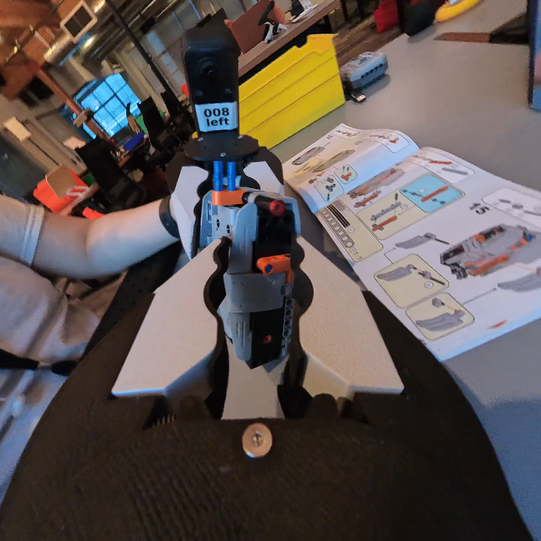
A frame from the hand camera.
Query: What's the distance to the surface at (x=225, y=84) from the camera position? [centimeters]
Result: 21.6
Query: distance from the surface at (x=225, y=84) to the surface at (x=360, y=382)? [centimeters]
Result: 24.9
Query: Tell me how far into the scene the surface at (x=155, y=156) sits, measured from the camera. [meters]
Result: 3.260
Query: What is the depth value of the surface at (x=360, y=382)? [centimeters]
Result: 6.6
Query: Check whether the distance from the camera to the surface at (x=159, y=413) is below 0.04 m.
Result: no
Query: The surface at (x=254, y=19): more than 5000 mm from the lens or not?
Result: no
